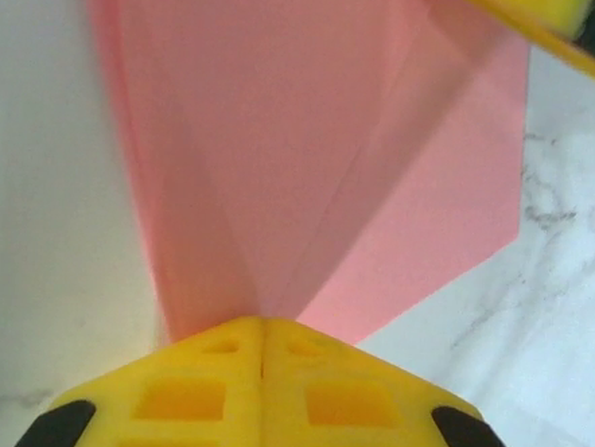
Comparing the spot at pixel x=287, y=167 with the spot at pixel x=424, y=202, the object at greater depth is the spot at pixel x=424, y=202.
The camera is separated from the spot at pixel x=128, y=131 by 6.9 cm.
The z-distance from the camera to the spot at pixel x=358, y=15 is 8.9 cm.
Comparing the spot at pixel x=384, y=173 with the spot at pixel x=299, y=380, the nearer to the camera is the spot at pixel x=299, y=380.
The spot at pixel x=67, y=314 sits 7.1 cm from the camera.
